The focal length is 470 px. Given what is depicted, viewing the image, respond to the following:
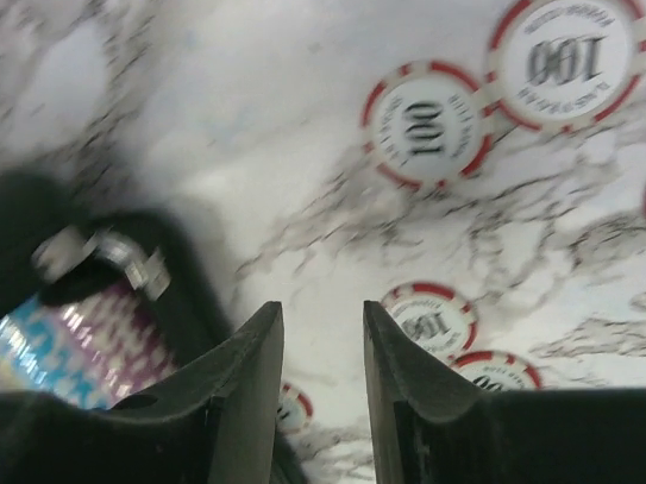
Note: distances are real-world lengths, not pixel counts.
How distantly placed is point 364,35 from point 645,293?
127mm

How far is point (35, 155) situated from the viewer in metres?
0.197

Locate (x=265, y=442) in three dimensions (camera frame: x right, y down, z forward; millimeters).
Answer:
(-13, 44, 103)

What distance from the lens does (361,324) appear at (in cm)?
19.9

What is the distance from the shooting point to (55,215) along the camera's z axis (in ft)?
0.457

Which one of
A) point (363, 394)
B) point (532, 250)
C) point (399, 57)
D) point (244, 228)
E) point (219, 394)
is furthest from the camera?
point (363, 394)

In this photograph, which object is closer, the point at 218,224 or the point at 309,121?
the point at 309,121

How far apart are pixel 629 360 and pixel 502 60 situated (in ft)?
0.410

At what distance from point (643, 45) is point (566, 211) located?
51mm

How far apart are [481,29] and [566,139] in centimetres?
4.1

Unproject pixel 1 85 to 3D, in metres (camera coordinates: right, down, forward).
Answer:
(-0.122, -0.060, 0.182)

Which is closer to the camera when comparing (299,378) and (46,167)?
(46,167)

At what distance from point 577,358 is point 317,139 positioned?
0.430 ft

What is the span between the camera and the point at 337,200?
16.9cm

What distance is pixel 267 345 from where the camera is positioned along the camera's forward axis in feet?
0.357

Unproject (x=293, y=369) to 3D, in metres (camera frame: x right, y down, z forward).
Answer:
(-0.014, 0.062, 0.227)

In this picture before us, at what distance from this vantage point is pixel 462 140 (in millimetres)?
144

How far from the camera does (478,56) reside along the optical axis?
13.0cm

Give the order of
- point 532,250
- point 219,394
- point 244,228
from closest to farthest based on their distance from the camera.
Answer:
point 219,394 < point 532,250 < point 244,228

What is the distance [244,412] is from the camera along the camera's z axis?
0.082 m

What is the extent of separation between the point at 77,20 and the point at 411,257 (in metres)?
0.140

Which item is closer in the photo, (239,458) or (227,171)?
(239,458)

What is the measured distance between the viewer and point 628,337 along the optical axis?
0.544ft
